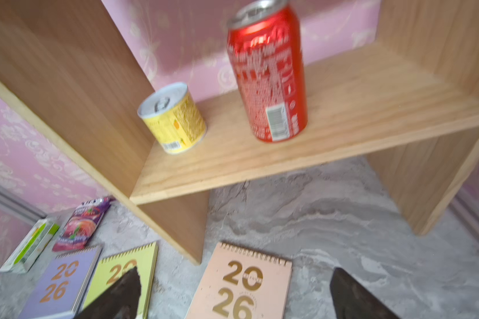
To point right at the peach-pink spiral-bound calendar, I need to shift 0.6cm to the right and 23.8cm down.
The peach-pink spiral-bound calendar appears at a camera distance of 31.5cm.
